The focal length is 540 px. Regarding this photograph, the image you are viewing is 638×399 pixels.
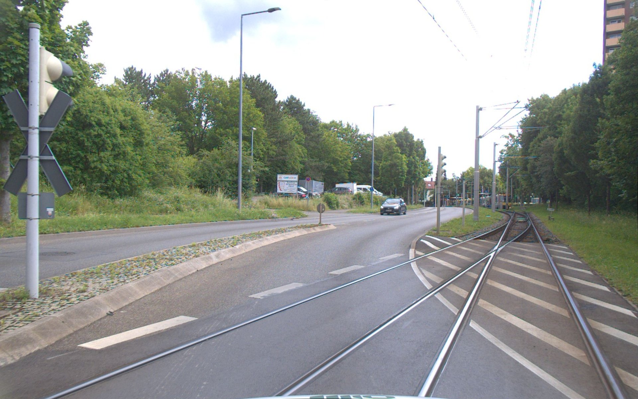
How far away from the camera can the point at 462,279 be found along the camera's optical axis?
10.4 meters

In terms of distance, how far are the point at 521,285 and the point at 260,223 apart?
59.3ft

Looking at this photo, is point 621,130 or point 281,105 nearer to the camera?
point 621,130

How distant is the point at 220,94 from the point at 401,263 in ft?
174

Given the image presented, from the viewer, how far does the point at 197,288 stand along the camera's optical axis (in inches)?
328

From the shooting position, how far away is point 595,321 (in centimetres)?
693

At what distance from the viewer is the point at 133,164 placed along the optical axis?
26.9 m

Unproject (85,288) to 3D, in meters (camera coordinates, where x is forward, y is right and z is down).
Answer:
(6.93, -3.08, 1.13)

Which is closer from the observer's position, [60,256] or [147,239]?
[60,256]

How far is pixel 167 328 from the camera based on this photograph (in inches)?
231

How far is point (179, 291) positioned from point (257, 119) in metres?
58.8

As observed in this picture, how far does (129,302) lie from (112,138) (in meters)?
20.4

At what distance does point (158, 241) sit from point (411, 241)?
8.80 meters

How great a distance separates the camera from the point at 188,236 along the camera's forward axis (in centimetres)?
1811

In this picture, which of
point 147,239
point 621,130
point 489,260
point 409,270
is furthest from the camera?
point 621,130

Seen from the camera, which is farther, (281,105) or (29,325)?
(281,105)

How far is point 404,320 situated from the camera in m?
6.81

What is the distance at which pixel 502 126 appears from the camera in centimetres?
3438

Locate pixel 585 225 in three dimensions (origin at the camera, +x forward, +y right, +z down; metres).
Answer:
(33.17, 16.15, 1.73)

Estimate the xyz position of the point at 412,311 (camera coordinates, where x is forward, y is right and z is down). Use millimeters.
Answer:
(7238, 1196, 1482)

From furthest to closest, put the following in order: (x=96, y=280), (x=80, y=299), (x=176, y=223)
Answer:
(x=176, y=223)
(x=96, y=280)
(x=80, y=299)

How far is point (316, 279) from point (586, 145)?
3511cm

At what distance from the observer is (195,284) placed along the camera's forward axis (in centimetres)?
863
